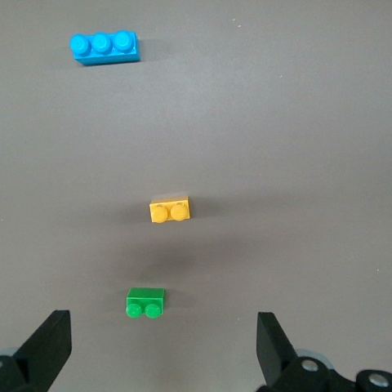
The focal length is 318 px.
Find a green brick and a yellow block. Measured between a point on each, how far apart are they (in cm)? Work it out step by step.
Green brick: at (145, 303), depth ≈ 54.4 cm
Yellow block: at (170, 211), depth ≈ 51.6 cm
Difference across the image ≈ 16.6 cm
Depth difference = 54.4 - 51.6 = 2.8 cm
Straight-line distance = sqrt(difference across the image^2 + depth difference^2) = sqrt(16.6^2 + 2.8^2) = 16.8 cm
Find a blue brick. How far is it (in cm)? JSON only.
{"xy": [105, 48], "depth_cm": 45.2}
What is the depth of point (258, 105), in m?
0.514
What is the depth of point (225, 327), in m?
0.595
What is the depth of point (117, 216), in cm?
55.2
